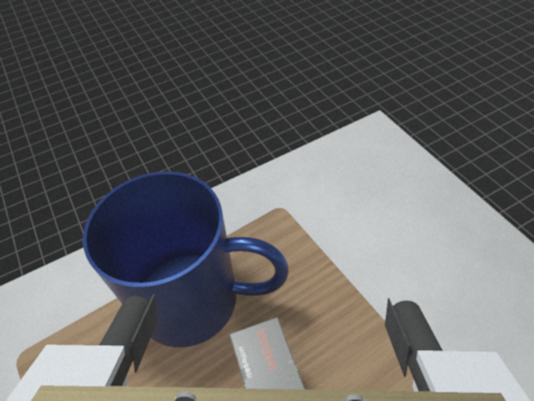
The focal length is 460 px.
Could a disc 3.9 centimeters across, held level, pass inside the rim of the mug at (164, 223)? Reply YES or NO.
YES
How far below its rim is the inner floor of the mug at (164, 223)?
10.1 centimeters
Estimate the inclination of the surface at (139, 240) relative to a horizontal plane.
88°
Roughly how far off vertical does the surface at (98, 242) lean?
2°
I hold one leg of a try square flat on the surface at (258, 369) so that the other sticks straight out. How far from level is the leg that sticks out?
90°
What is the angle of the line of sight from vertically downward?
39°
